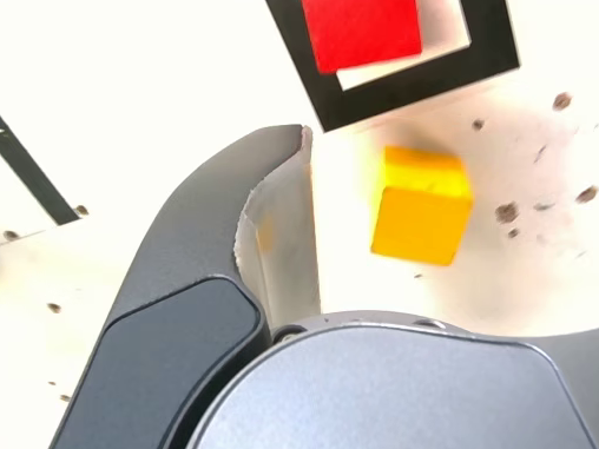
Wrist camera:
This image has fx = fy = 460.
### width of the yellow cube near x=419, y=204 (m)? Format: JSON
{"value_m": 0.042}

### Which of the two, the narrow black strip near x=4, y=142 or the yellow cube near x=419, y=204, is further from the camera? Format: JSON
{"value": "narrow black strip"}

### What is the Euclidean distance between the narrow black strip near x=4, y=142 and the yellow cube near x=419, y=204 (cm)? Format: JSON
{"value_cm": 24.0}

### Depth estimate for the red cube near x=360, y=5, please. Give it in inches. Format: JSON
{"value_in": 6.5}

